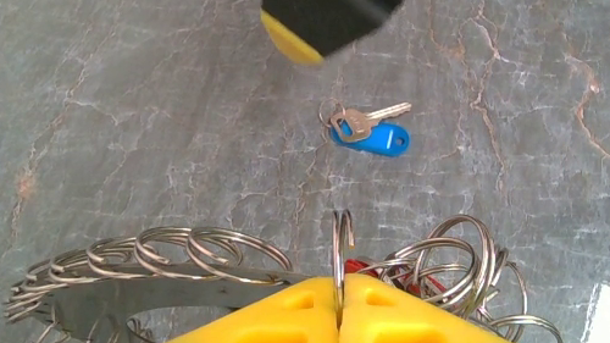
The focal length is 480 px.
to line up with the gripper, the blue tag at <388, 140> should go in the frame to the left.
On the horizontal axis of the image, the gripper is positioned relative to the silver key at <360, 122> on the left.
